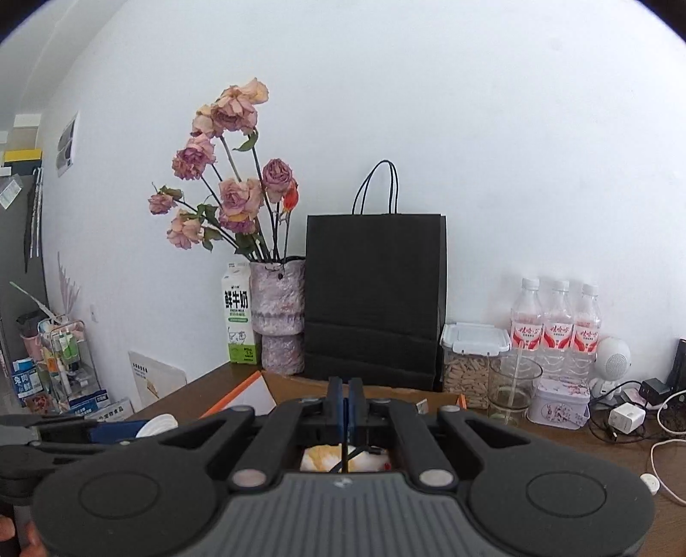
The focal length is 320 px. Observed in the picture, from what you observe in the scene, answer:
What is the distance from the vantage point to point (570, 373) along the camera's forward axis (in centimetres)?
47.9

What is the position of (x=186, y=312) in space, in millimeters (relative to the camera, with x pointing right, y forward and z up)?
(-504, 931, -11)

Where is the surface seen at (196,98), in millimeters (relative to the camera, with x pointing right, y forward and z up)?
(-454, 742, 647)

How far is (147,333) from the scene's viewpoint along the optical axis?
1068 mm

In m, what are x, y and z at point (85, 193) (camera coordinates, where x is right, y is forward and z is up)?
(-1.324, 1.139, 0.592)

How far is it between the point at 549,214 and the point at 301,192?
0.522m

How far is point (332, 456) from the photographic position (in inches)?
13.15

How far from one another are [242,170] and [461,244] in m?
0.558

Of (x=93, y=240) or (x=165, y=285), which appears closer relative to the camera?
(x=165, y=285)

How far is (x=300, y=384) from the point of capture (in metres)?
0.510

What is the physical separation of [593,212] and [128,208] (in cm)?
141.2

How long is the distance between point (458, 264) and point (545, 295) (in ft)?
0.590

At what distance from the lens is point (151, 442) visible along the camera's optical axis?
61 millimetres

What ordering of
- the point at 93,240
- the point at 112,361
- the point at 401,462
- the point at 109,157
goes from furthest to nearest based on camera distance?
the point at 112,361
the point at 93,240
the point at 109,157
the point at 401,462

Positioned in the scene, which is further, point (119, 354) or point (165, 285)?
point (119, 354)

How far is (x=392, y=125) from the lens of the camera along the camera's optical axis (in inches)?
22.23

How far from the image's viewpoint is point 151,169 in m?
0.877

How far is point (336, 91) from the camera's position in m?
0.587

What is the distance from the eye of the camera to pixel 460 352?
492 millimetres

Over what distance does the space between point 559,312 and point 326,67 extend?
0.715 m

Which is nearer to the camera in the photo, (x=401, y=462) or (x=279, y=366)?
(x=401, y=462)

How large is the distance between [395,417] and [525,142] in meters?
0.612

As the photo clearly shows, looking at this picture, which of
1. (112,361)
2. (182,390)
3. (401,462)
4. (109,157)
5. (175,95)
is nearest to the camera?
(401,462)
